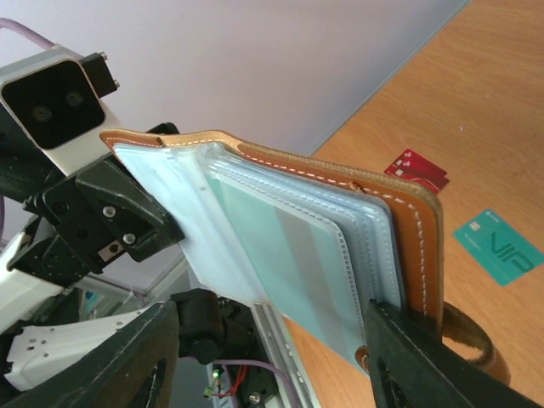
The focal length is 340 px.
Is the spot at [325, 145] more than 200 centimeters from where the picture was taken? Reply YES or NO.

NO

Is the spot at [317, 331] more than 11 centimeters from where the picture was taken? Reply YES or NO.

YES

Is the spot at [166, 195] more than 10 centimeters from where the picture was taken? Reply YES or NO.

YES

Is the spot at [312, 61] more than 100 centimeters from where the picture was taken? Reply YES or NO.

NO

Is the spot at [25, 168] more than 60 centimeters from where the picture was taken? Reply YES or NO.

NO

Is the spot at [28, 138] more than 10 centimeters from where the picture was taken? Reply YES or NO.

YES

